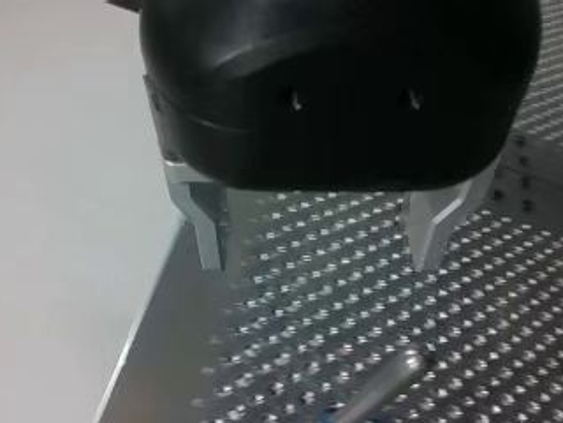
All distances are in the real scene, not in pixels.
measured distance the spot at (208, 356) to the spot at (101, 372) ... 6.2 cm
the spot at (208, 356) depth estimate ... 32.6 cm
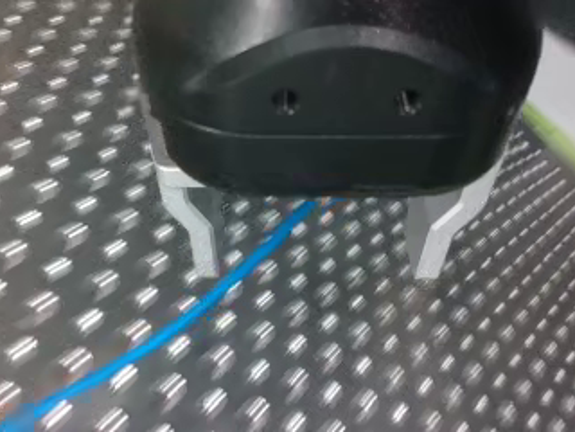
measured distance the spot at (94, 350) to the spot at (8, 402) ... 2.6 cm
the spot at (72, 285) depth estimate ... 16.6 cm
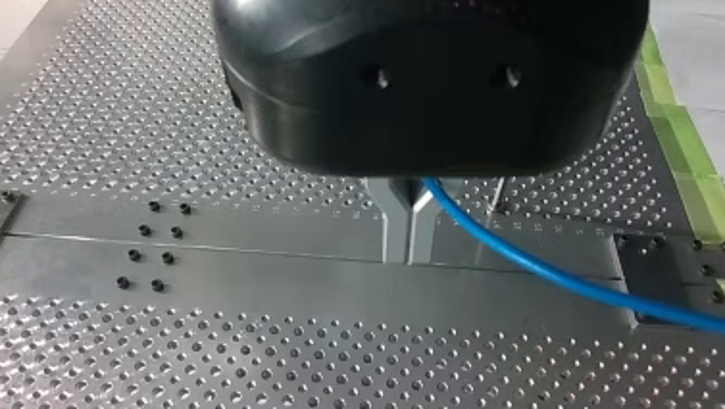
measured distance the spot at (685, 187) to the spot at (104, 260) ... 58.4 cm
the spot at (104, 260) depth estimate ... 53.1 cm
